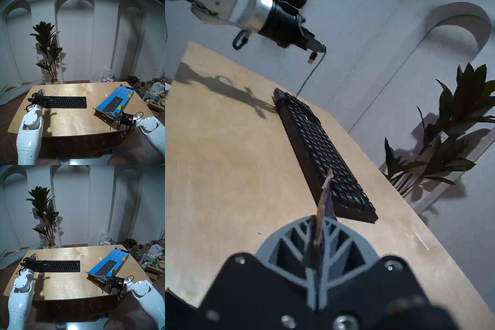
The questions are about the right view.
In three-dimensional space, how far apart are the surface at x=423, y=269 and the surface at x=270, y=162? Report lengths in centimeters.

approximately 31.9cm

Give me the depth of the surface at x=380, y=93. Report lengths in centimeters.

approximately 249.7cm

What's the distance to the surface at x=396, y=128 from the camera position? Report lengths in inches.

approximately 87.8in

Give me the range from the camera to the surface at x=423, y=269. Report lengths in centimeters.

approximately 36.9cm

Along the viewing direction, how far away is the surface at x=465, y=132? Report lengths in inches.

approximately 61.5in

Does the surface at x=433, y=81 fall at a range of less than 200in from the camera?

yes

